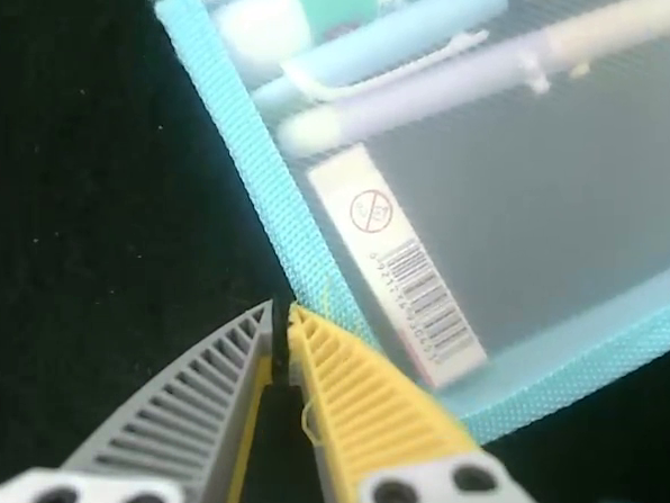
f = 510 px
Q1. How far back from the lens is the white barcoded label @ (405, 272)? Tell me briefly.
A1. About 6.1 inches.

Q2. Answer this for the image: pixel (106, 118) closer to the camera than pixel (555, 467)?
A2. nope

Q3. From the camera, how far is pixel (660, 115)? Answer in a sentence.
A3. The depth is 6.4 inches.

